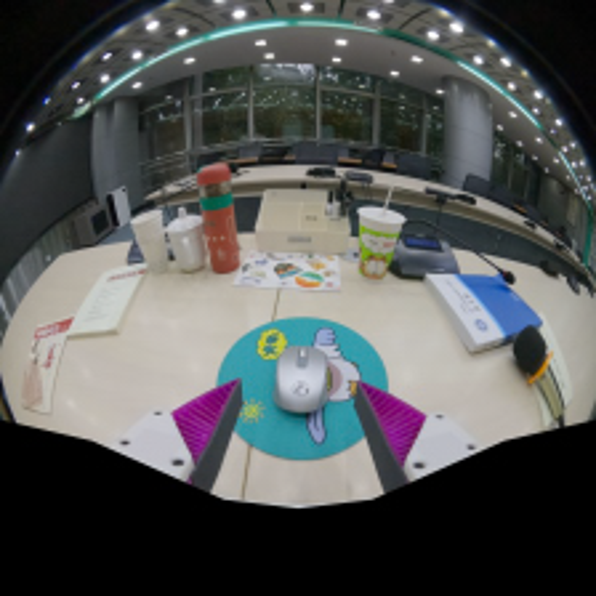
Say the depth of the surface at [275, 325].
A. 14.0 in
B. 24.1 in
A.
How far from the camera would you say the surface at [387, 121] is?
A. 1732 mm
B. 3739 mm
B.
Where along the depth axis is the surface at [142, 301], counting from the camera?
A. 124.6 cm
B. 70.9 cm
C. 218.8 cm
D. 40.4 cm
D.
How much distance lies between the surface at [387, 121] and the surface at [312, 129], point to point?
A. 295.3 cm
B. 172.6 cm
B.
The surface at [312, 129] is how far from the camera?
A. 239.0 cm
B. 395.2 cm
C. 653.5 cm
B.
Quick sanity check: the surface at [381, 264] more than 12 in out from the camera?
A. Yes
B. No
A.
